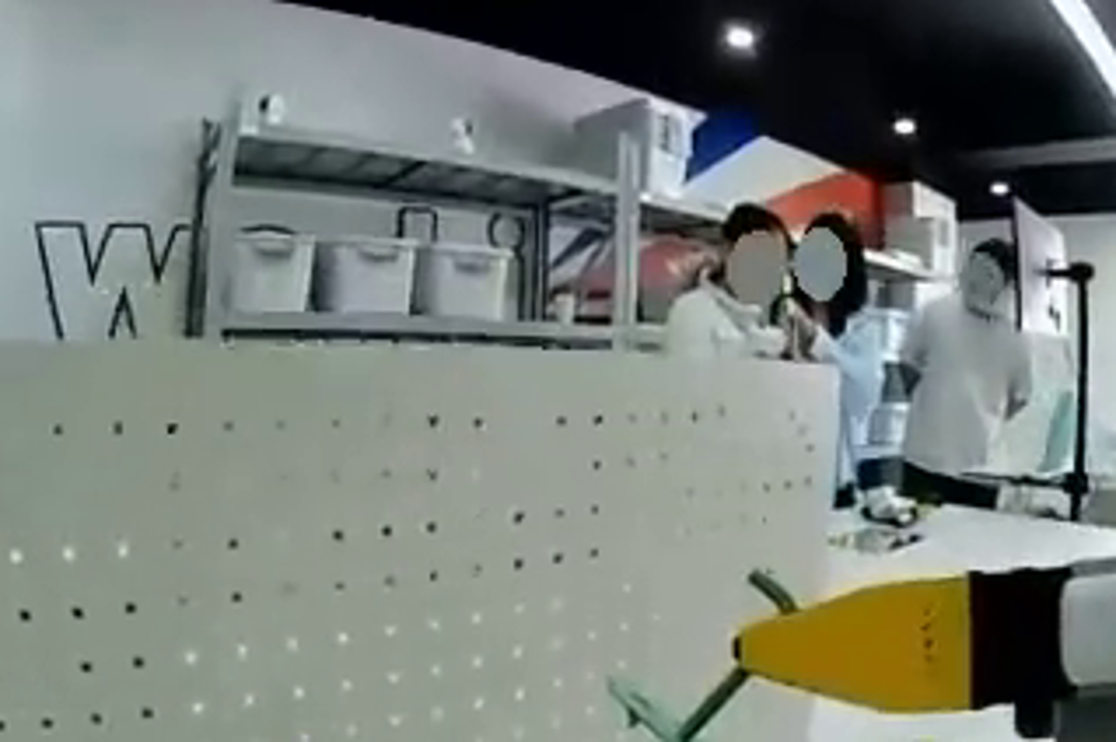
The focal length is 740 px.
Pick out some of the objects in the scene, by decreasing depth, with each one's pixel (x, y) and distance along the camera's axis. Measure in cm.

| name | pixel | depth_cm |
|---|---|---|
| white storage bin | [932, 243] | 478.3 |
| gray metal shelf | [659, 215] | 311.0 |
| white storage bin | [659, 134] | 292.5 |
| white storage bin | [453, 278] | 234.7 |
| white storage bin | [351, 274] | 216.0 |
| gray metal shelf | [271, 155] | 207.8 |
| white storage bin | [271, 274] | 199.6 |

